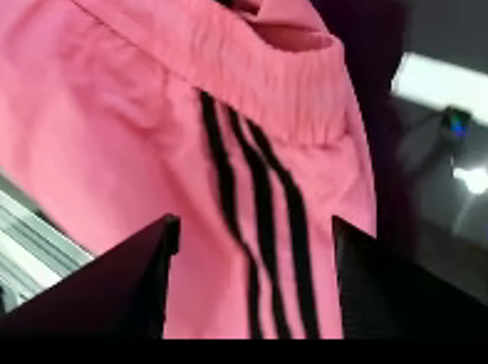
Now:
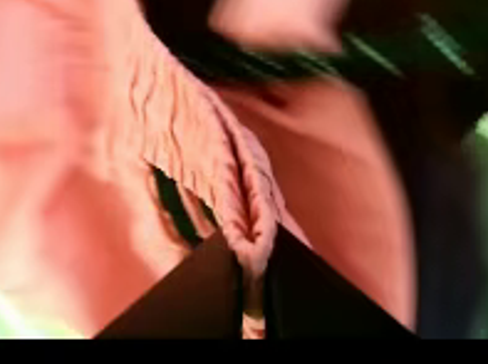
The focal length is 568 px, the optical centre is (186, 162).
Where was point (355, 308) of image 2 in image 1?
on the gripper
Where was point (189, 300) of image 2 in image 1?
on the gripper
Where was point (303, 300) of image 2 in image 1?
on the gripper
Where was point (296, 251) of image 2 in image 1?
on the gripper
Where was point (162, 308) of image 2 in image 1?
on the gripper
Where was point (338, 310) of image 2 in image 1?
on the gripper
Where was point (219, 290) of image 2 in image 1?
on the gripper
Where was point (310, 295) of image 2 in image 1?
on the gripper
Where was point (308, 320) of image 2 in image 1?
on the gripper
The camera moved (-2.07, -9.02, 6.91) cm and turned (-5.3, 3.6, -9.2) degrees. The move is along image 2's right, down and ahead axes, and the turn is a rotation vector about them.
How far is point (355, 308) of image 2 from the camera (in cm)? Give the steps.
Same point in image 1: it moves with the camera, so can't triangulate
Depth ≈ 10.9 cm
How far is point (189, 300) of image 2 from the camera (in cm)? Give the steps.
Same point in image 1: it moves with the camera, so can't triangulate
Depth ≈ 11.2 cm
